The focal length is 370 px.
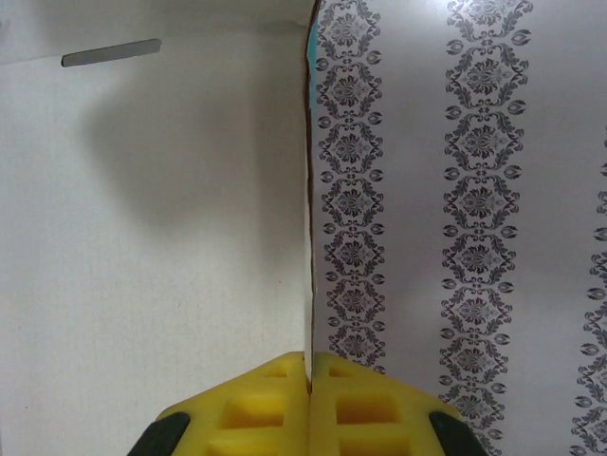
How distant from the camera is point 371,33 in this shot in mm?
373

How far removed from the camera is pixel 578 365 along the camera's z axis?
0.38 meters

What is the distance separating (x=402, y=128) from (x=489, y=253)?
15.7 cm

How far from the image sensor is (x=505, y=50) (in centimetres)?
33.8

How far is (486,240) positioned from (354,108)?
194 mm

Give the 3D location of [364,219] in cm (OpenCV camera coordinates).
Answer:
(6.8, -1.4, 42.0)

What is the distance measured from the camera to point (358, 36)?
1.238 feet

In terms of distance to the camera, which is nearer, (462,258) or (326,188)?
(462,258)

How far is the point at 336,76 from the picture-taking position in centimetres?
39.4

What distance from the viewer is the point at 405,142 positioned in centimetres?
38.6

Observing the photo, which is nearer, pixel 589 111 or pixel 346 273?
pixel 589 111

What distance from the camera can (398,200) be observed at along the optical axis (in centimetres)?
40.3

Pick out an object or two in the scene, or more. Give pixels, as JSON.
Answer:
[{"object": "box", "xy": [153, 218]}]

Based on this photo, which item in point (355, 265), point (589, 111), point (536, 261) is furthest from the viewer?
point (355, 265)

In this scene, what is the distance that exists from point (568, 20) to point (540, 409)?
15.12 inches

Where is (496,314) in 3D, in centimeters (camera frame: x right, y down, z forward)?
(20.5, 8.8, 39.4)

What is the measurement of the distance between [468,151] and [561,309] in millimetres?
184

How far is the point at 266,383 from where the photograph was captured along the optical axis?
75 mm
